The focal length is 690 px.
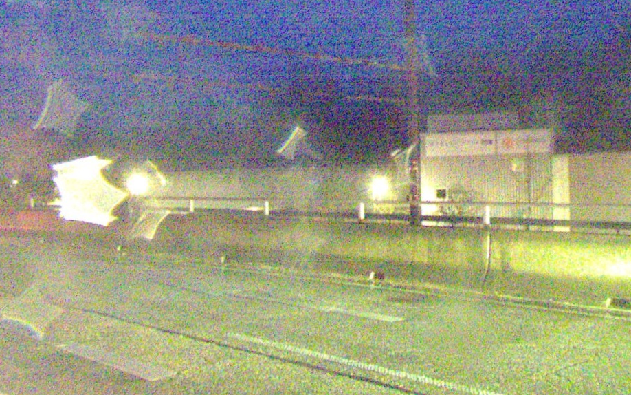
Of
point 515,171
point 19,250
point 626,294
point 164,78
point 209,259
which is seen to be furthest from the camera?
point 515,171

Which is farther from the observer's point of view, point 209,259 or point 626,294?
point 209,259

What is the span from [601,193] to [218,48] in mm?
29230

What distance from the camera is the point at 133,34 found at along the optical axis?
64.6 feet

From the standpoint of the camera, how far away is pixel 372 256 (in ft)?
33.4

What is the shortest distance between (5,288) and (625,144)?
1561 inches

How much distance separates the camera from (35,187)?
69.7 meters

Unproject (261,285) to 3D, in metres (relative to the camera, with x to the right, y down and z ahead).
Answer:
(-0.76, 1.22, 9.89)

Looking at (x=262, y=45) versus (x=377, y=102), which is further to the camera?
(x=377, y=102)

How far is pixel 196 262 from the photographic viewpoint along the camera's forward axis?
1295cm

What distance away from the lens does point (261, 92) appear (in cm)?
2329

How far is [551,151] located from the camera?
4901cm

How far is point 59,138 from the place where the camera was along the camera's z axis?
7075 centimetres

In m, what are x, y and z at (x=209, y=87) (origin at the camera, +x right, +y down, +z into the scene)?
(-3.31, -3.41, 21.75)

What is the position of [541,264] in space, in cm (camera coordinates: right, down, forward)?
(279, 80, 839)

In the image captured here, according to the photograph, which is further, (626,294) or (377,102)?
(377,102)

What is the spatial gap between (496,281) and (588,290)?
1.19 meters

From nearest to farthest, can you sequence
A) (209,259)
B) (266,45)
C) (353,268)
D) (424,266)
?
(424,266)
(353,268)
(209,259)
(266,45)

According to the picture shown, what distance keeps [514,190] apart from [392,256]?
1650 inches

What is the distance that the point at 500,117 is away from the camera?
240ft

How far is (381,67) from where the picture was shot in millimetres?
28533

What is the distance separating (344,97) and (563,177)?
934 inches

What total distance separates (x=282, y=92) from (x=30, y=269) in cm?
1297
